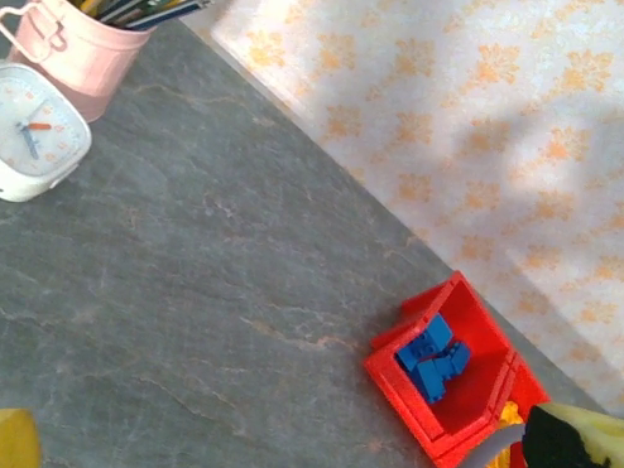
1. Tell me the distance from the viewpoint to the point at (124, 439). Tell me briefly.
The point at (124, 439) is at a depth of 335 millimeters.
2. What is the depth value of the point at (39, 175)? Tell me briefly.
The point at (39, 175) is at a depth of 349 millimeters.
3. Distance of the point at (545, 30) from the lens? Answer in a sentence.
From the lens, the point at (545, 30) is about 574 millimeters away.
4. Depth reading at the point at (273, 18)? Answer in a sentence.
From where the picture was taken, the point at (273, 18) is about 624 millimeters away.
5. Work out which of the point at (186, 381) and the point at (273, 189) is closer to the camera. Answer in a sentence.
Between the point at (186, 381) and the point at (273, 189), the one closer to the camera is the point at (186, 381).
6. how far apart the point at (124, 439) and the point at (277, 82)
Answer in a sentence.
The estimated distance from the point at (277, 82) to the point at (124, 439) is 497 millimeters.
